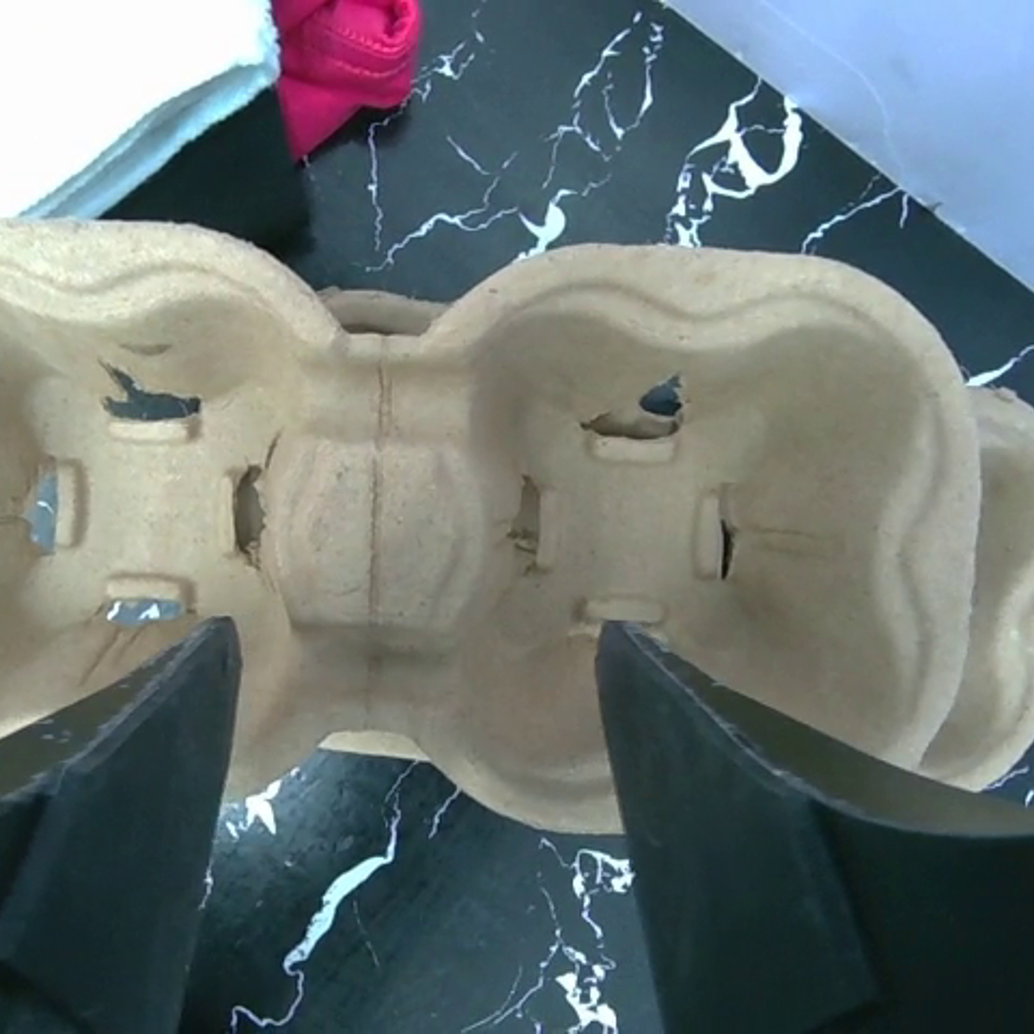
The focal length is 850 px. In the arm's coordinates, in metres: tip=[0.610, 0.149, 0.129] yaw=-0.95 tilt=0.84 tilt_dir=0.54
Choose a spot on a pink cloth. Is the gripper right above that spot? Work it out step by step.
Pink cloth: at (347, 52)
Where the gripper would land: (416, 636)
Offset right in the picture ~ -0.011 m
Offset up in the picture ~ 0.142 m
Picture right, in the arm's axes = (cos(yaw), sin(yaw)) = (cos(-0.95), sin(-0.95)) = (0.582, -0.813)
Picture up, in the arm's axes = (-sin(yaw), cos(yaw)) = (0.813, 0.582)
Move = offset right * picture right + offset up * picture up = -0.011 * (0.582, -0.813) + 0.142 * (0.813, 0.582) = (0.109, 0.092) m
Target = tip + move = (0.610, 0.149) + (0.109, 0.092) = (0.719, 0.241) m
Length of the move = sqrt(0.109**2 + 0.092**2) = 0.143 m
Lined up (within 0.02 m)? 0.143 >= 0.02, so no
